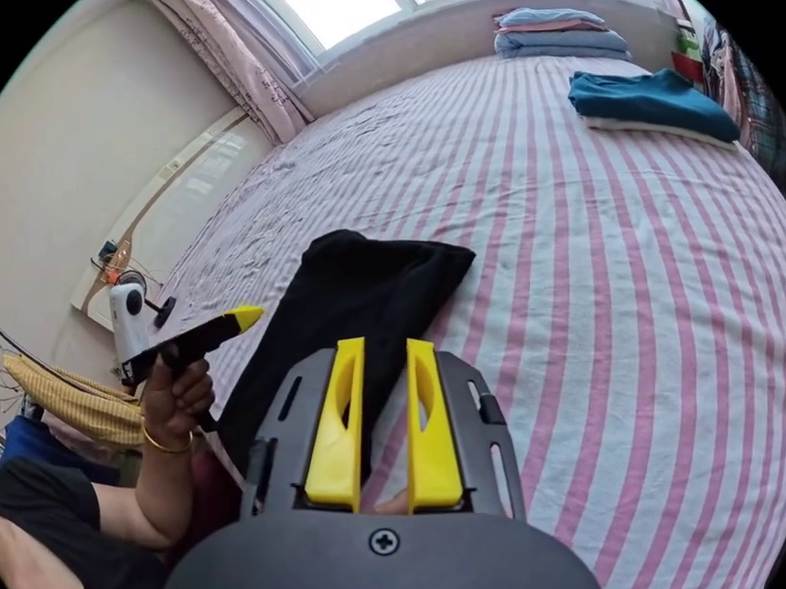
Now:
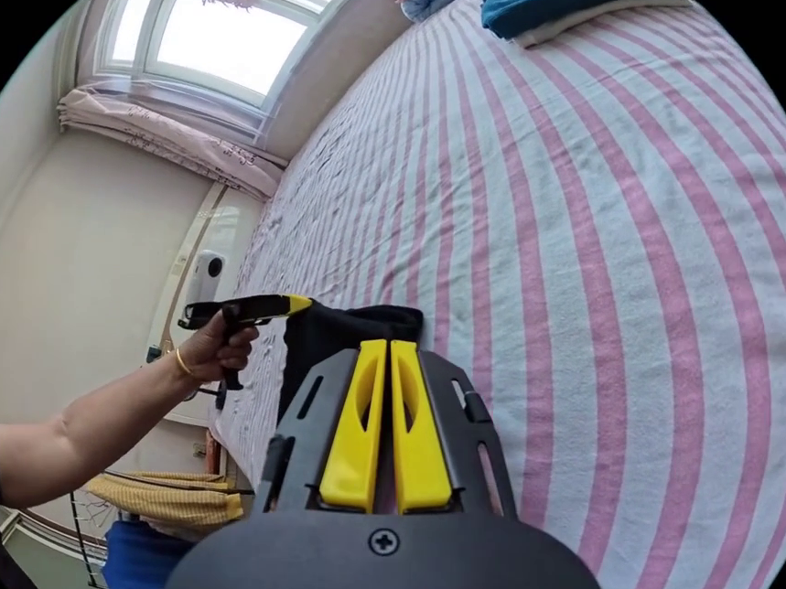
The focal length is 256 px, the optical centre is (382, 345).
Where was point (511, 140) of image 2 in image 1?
[562, 180]
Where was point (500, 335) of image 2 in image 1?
[535, 280]
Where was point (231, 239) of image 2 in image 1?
[222, 169]
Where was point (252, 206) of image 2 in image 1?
[261, 144]
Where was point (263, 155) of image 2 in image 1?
[296, 102]
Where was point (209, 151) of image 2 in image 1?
[250, 75]
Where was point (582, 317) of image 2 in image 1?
[589, 281]
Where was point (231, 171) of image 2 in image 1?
[260, 103]
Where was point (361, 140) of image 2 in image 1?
[420, 128]
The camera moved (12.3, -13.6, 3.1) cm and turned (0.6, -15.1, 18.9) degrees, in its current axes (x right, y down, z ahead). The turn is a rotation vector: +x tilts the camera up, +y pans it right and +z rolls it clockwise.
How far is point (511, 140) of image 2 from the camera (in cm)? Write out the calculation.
Same point in image 1: (562, 180)
Lens distortion: too large to triangulate
Estimated depth ≈ 21.1 cm
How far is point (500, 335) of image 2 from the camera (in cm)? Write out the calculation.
Same point in image 1: (535, 280)
Lens distortion: too large to triangulate
Estimated depth ≈ 19.3 cm
